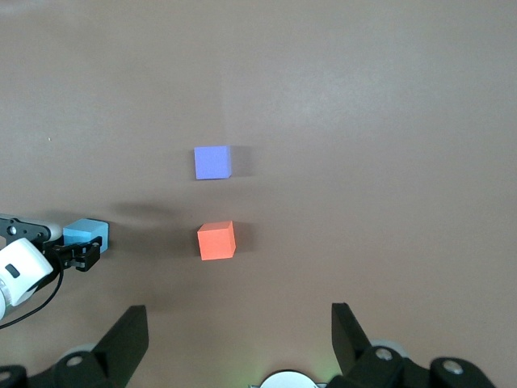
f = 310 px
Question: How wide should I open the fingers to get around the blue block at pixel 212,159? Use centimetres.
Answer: 6.5 cm

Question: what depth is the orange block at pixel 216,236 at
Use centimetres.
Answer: 61.5 cm

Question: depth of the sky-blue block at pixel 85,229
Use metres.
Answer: 0.611 m

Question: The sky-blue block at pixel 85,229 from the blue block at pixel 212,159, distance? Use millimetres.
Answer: 290 mm

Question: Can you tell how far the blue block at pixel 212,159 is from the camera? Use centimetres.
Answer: 58.4 cm

